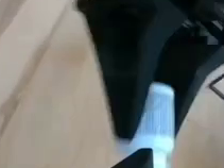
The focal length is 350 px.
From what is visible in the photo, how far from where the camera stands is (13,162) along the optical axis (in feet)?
1.110

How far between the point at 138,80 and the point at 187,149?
0.357 m

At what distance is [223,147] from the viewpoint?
0.573m

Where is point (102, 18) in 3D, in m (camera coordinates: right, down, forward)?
(-0.004, -0.036, 0.196)

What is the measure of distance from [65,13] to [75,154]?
7.94 inches

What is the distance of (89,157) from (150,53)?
0.237 metres

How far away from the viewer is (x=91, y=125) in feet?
1.373

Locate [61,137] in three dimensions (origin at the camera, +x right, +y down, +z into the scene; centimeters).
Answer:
(-5.1, 5.7, 38.2)

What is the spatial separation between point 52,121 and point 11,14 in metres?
0.136

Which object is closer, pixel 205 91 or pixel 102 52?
pixel 102 52

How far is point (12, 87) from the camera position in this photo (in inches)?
14.92

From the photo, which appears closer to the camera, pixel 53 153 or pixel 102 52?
pixel 102 52

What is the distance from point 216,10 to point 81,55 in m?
0.276

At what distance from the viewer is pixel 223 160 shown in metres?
0.553

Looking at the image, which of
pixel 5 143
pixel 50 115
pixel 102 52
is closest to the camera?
pixel 102 52

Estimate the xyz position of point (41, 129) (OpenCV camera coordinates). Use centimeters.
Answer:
(-6.9, 4.7, 37.5)

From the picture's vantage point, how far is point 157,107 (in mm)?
193

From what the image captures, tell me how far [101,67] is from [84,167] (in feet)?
0.695

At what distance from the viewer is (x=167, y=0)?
174mm

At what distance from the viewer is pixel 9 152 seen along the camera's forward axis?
0.340 metres

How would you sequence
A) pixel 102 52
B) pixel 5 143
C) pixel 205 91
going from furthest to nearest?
pixel 205 91, pixel 5 143, pixel 102 52

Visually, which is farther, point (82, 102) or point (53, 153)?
point (82, 102)

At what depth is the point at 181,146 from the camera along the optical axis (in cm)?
50.3
